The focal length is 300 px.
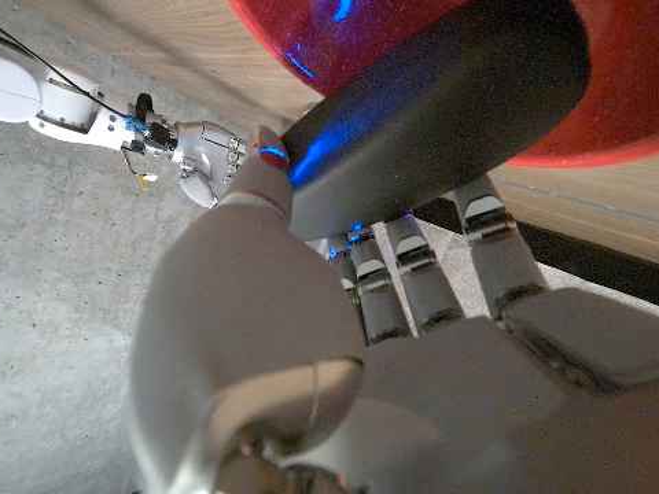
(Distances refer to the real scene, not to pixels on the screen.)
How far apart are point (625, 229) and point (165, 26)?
0.602m

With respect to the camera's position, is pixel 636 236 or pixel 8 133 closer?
pixel 636 236

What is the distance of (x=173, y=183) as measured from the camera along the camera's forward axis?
0.956 m

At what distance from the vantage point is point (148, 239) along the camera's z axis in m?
0.958

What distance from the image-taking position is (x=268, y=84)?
1.408ft

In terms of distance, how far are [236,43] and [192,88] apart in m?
0.466

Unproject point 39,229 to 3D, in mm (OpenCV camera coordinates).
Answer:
(-755, -41, 742)

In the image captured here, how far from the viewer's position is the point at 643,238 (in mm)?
395

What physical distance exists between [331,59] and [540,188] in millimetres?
321

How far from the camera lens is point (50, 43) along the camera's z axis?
674mm

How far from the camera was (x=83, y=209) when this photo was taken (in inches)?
31.50

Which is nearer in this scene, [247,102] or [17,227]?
[247,102]

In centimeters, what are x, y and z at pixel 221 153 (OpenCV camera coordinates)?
(-19.5, -15.4, 54.0)

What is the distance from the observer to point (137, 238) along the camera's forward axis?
36.61 inches

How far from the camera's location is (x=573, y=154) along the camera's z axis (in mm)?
136

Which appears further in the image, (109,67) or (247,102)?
(109,67)

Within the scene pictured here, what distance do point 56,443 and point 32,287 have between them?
56.5 centimetres
